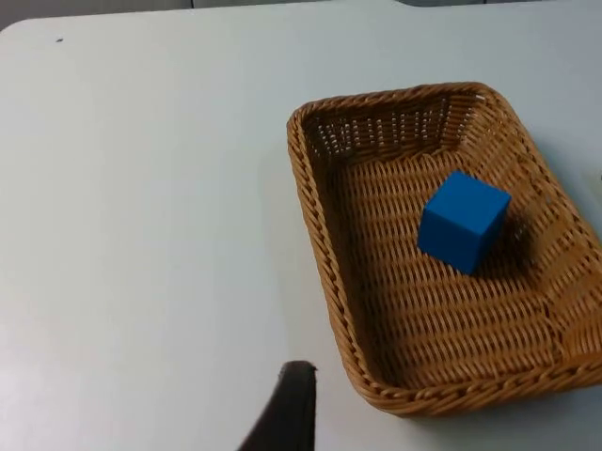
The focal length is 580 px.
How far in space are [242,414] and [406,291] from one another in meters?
0.161

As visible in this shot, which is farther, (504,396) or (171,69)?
(171,69)

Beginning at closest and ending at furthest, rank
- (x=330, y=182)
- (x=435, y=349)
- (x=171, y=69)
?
1. (x=435, y=349)
2. (x=330, y=182)
3. (x=171, y=69)

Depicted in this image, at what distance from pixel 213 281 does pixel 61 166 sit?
0.211m

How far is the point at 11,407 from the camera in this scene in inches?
16.34

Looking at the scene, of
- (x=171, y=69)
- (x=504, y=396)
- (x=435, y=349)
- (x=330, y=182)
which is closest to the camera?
(x=504, y=396)

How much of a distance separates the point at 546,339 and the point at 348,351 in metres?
0.168

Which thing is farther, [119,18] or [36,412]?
[119,18]

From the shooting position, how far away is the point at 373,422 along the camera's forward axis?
1.326 feet

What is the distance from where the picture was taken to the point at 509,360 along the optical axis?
0.427 meters

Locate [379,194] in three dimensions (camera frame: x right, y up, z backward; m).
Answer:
(0.070, 0.038, -0.534)

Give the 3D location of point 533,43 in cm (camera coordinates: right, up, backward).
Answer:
(27.1, 22.7, -68.7)

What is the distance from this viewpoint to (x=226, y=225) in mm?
518

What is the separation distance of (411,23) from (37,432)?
1.959 ft

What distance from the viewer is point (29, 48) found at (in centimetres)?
69.6

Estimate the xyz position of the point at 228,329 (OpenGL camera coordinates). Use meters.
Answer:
(-0.060, -0.073, -0.452)

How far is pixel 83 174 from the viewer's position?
560mm

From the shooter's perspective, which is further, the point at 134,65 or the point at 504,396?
the point at 134,65

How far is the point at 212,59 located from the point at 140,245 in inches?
10.91

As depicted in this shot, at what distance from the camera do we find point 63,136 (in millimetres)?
595

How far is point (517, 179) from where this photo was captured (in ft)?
1.591

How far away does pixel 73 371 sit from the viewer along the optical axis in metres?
0.432

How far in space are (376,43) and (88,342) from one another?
18.50 inches
